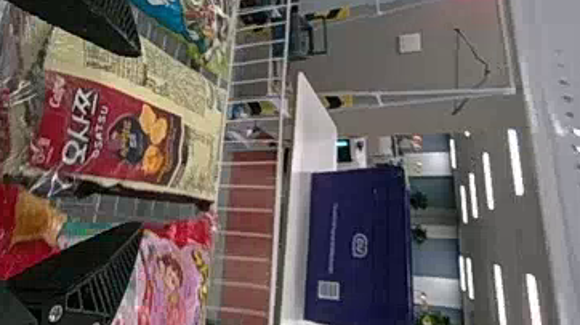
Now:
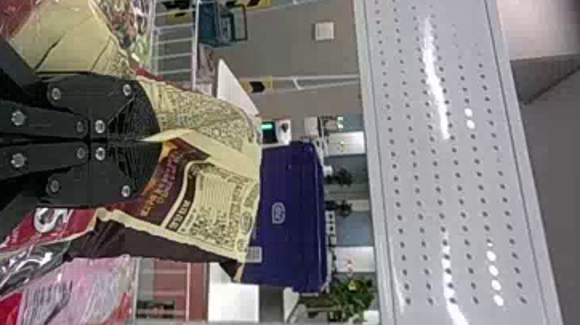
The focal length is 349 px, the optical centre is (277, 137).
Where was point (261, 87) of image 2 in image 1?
[338, 102]
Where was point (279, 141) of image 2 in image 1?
[354, 161]
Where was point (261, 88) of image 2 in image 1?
[338, 104]
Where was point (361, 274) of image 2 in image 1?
[437, 309]
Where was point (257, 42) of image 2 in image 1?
[336, 55]
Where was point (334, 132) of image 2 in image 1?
[408, 151]
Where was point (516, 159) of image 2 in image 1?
out of view
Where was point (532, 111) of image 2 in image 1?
out of view
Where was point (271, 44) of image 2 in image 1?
[351, 57]
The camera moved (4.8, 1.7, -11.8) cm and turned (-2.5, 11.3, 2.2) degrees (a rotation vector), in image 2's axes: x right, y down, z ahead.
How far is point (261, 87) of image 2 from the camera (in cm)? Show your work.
Match in image 1: (338, 102)
Lens distortion: small
With the camera's turn undone = (338, 102) rotated by (2.5, -11.3, -2.2) degrees = (267, 86)
Disparity in x = 267 - 261 = 6 px, too small to triangulate
Depth by eye ~ 224.3 cm
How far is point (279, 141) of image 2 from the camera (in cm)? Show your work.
Match in image 1: (354, 161)
Lens distortion: small
With the camera's turn undone = (354, 161) rotated by (2.5, -11.3, -2.2) degrees = (284, 144)
Disparity in x = 284 - 279 = 5 px, too small to triangulate
Depth by eye ~ 338.2 cm
